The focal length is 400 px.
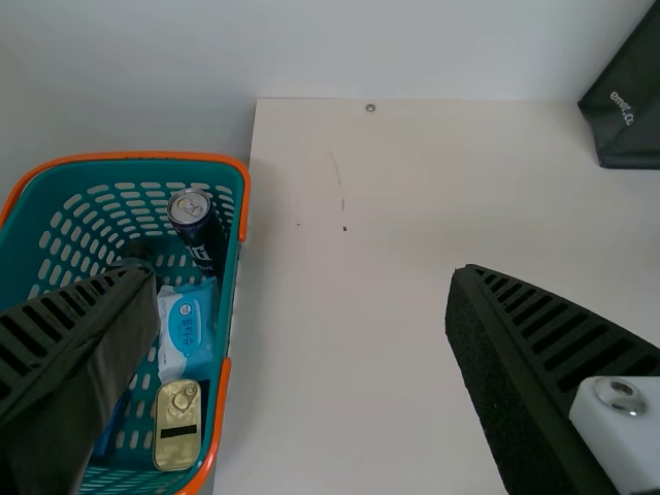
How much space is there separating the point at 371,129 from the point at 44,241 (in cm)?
44.3

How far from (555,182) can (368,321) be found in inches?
12.72

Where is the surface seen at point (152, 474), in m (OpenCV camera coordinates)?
(-0.205, 0.269, 0.458)

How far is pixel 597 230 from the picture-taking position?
50.4cm

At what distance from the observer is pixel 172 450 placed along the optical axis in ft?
1.533

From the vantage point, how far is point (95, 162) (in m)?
0.494

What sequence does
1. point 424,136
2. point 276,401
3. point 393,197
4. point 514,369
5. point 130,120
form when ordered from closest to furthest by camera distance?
1. point 514,369
2. point 276,401
3. point 393,197
4. point 424,136
5. point 130,120

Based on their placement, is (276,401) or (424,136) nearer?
(276,401)

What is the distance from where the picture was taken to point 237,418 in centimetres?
40.2

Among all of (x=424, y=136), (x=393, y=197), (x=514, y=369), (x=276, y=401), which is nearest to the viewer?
(x=514, y=369)

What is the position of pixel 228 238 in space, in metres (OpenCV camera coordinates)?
(-0.145, -0.003, 0.576)

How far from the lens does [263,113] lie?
58.8 cm

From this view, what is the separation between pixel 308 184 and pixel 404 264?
0.164 metres

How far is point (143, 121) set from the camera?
2.091 feet

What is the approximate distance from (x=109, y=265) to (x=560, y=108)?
697 millimetres

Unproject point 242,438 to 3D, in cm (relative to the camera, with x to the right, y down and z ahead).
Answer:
(-8.6, 19.4, 39.3)

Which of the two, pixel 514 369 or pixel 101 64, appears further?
pixel 101 64

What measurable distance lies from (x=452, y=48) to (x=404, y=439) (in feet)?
1.578

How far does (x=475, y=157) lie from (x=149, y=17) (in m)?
0.459

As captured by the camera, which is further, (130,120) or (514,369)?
(130,120)

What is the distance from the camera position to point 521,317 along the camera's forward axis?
0.091 meters

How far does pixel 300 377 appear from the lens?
420 mm

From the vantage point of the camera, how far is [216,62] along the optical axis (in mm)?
547
